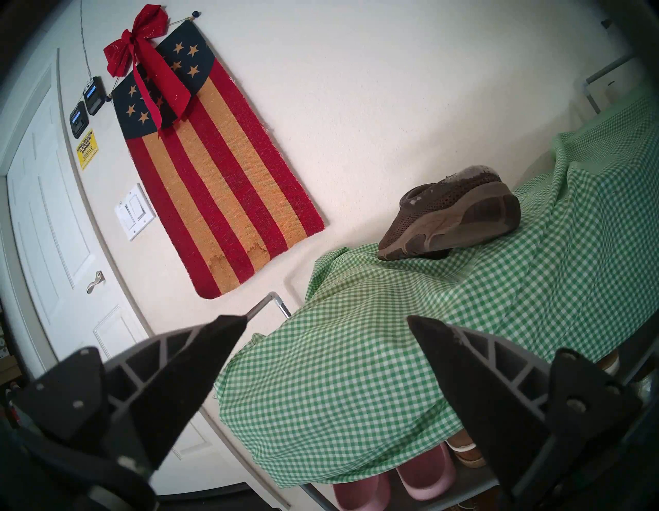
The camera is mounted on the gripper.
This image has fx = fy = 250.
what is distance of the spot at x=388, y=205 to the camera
52.6 centimeters
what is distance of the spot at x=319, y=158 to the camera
53.8 centimeters
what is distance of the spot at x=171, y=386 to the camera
6.8 centimeters
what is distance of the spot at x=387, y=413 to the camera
18.1 centimeters
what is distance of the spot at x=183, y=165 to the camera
57.8 centimeters
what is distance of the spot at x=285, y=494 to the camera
63.1 centimeters
